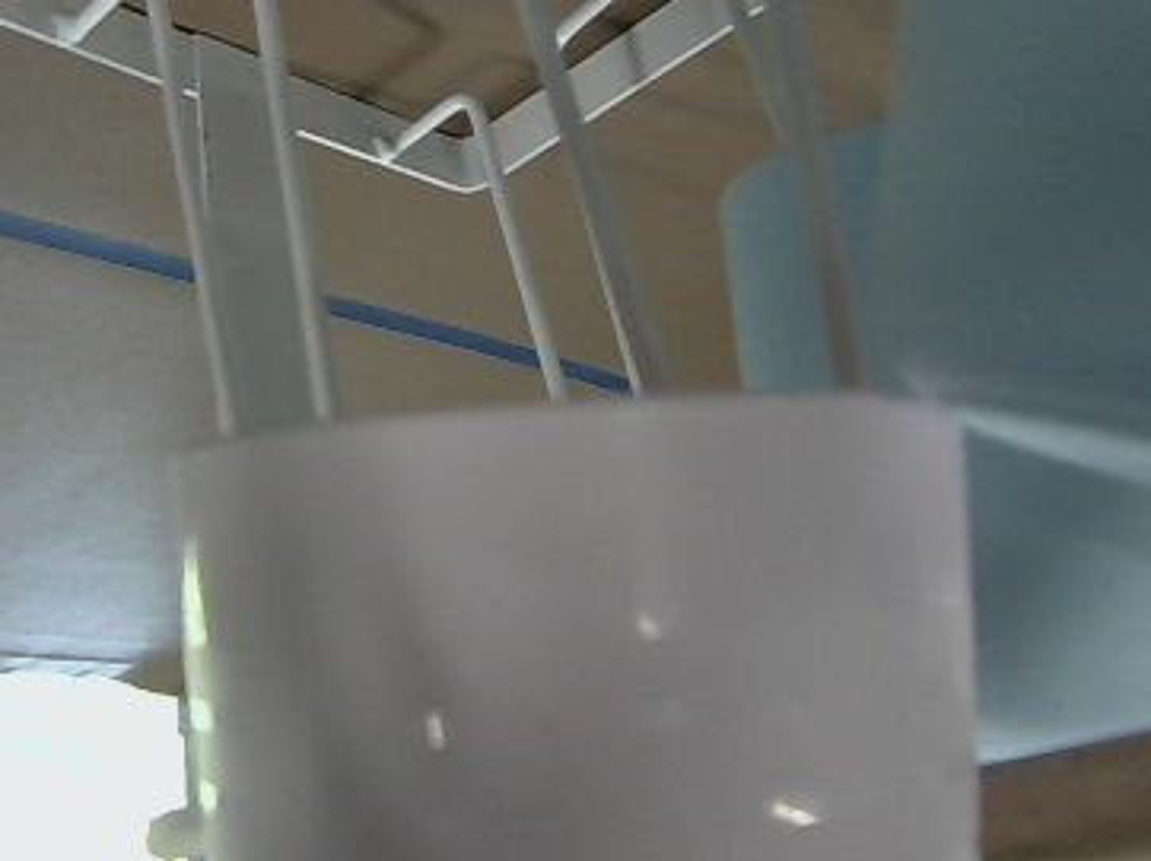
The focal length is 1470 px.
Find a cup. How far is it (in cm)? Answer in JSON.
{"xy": [580, 700], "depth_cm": 10.0}
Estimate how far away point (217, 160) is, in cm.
28.5
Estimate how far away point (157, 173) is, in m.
0.335
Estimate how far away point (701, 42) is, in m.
0.302
